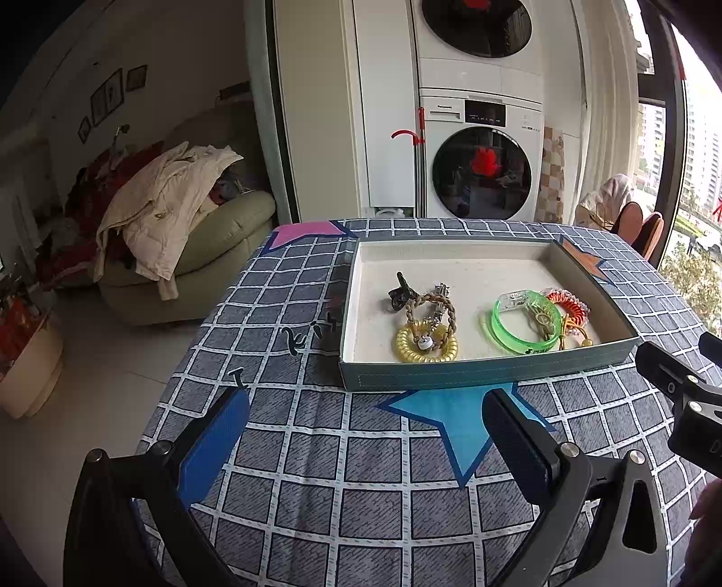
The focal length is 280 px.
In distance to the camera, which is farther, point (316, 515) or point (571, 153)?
point (571, 153)

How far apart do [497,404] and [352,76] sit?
1.153 metres

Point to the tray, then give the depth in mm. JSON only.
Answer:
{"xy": [451, 376], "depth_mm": 198}

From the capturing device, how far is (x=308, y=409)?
20.6 cm

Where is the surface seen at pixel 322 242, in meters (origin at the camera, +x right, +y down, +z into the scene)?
(-0.068, -0.109, 0.445)

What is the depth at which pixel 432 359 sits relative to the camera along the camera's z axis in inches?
8.83

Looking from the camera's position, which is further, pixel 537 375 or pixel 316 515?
pixel 537 375

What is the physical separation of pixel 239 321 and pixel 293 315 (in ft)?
0.219

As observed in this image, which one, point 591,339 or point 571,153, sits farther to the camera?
point 571,153

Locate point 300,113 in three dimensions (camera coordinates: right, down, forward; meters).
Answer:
(-0.236, -0.728, 0.834)

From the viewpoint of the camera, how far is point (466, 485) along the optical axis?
0.147m

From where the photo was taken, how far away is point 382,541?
0.123m

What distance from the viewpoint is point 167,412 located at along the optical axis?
201 millimetres

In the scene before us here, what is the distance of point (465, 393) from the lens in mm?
204

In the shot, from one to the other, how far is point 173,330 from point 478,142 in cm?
169.8

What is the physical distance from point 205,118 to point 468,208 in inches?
60.60

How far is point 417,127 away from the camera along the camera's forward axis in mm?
942

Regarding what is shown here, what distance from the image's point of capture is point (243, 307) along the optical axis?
324 millimetres
